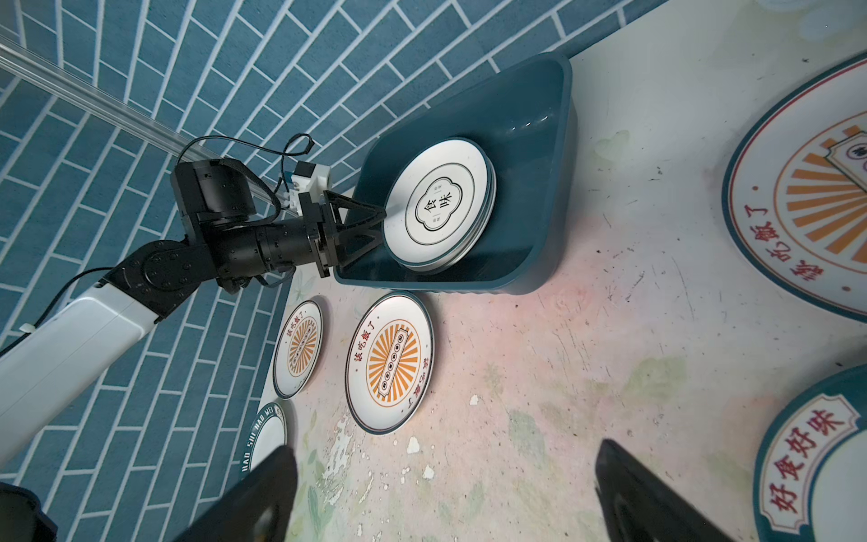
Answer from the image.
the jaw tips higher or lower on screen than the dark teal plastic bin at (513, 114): Lower.
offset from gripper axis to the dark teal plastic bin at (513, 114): Right: 9.7 cm, then up: 9.3 cm.
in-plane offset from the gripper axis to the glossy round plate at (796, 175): Right: 25.8 cm, then up: 5.5 cm.
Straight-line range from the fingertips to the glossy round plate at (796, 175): 31.1 cm.
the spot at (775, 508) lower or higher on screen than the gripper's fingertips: Lower.
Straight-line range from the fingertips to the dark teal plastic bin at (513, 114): 39.7 cm.
